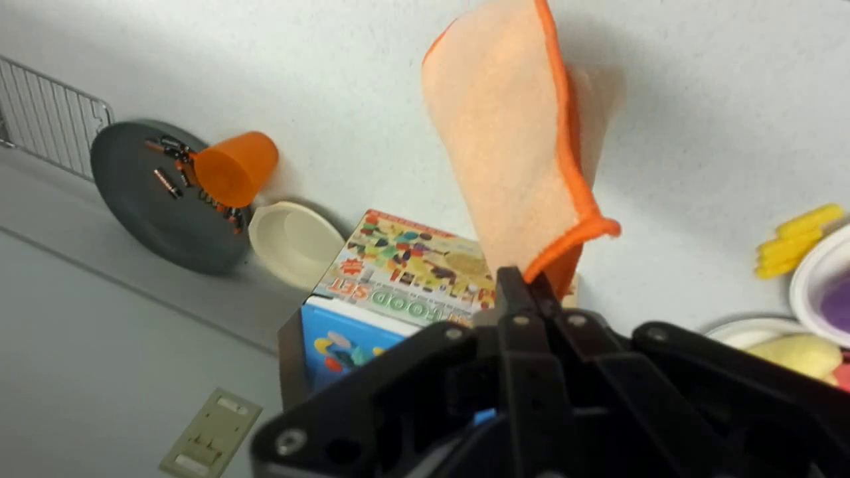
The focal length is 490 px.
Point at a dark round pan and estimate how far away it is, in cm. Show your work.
Location: (178, 226)
Opposite edges: (121, 123), (222, 273)
Apparent size = √((222 - 121)² + (273 - 123)²) = 181 px
Actual size ≈ 25.9 cm
Depth = focal length × actual size / apparent size = 490 × 25.9 / 181 = 70.1 cm
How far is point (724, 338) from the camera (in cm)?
58.1
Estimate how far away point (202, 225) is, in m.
0.76
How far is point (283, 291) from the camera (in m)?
0.81
